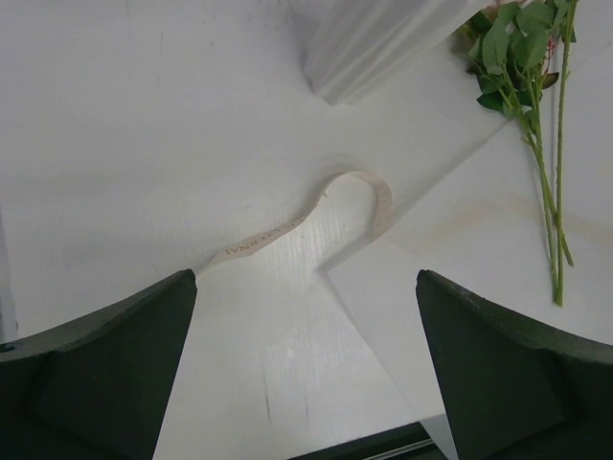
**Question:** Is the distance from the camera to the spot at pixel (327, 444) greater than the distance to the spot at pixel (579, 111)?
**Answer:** No.

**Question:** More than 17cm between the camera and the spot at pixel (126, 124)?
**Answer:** Yes.

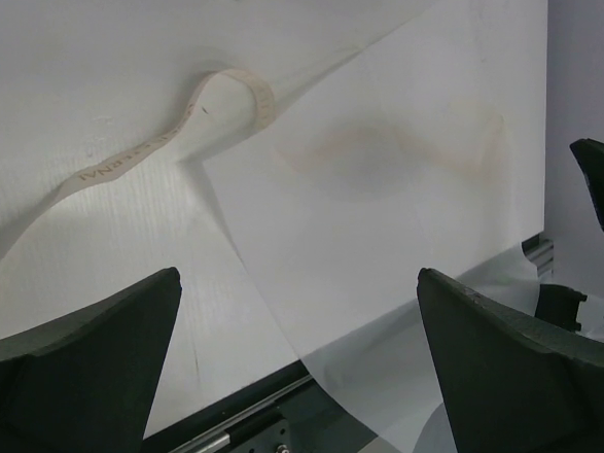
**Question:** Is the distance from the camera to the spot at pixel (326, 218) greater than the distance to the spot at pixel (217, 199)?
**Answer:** Yes.

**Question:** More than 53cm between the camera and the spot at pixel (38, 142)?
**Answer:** No.

